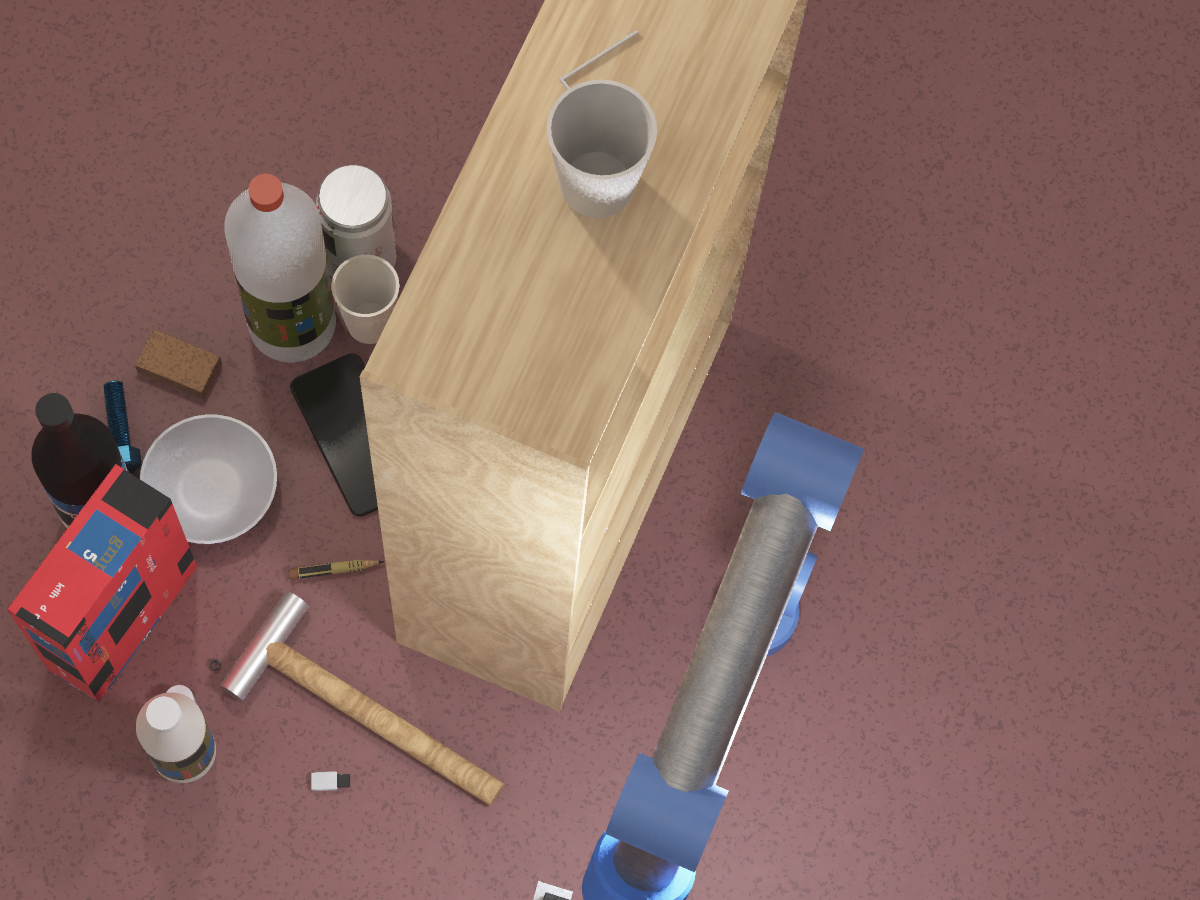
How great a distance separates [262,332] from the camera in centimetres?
244.2

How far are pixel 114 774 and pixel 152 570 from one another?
20.9 cm

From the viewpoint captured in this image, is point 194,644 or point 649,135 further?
point 194,644

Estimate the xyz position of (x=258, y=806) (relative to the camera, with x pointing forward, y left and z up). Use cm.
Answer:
(235.5, 32.0, -33.4)

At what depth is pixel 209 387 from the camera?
248.7 centimetres

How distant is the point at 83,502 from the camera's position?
228.2cm

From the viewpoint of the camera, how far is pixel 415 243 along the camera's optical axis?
254.9 centimetres

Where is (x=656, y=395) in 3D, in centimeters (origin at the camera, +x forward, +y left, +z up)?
(211.9, -4.8, 4.6)

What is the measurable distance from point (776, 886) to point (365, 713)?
0.42m

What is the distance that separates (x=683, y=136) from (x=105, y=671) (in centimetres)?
86.4

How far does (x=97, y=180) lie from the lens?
255.8 cm

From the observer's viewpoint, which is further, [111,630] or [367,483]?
[367,483]

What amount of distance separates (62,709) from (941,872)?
0.84 meters

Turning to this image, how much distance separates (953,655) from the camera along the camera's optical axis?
2.43m

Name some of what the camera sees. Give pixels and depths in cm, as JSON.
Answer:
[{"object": "hex key", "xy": [595, 59], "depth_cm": 181.9}, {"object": "hammer", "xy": [347, 699], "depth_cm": 236.6}]

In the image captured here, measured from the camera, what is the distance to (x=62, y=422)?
2.15 metres

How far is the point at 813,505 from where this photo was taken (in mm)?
1725
